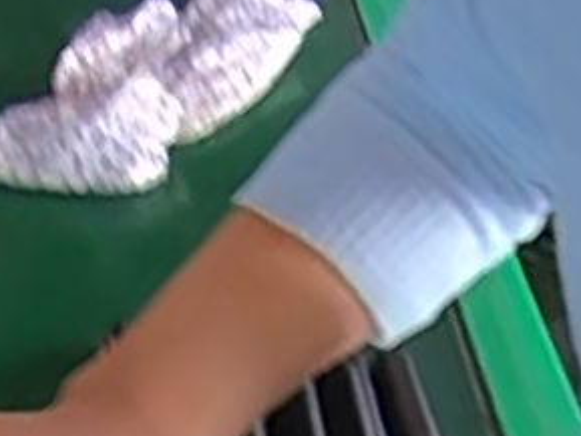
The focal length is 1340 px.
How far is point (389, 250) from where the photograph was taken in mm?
462

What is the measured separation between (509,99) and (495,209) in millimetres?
74

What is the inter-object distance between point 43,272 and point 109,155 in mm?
241

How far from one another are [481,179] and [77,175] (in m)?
0.426

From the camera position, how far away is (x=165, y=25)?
98.3cm

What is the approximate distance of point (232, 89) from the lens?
0.928 metres

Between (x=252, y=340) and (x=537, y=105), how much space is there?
11.6 centimetres

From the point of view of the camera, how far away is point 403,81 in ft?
1.552

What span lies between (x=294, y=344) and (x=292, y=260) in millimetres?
28

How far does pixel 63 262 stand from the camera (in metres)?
1.064

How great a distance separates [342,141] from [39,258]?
61.5cm

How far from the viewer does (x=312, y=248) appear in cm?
45.1

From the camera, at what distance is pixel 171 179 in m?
0.880

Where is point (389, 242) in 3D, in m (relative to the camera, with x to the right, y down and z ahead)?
(0.033, 0.008, 0.462)

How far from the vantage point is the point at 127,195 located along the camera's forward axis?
2.844ft

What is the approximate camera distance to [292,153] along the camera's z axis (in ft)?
1.594

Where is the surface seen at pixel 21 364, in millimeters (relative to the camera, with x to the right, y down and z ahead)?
(-216, 118, 1060)

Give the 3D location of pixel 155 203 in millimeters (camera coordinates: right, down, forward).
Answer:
(-89, -9, 885)
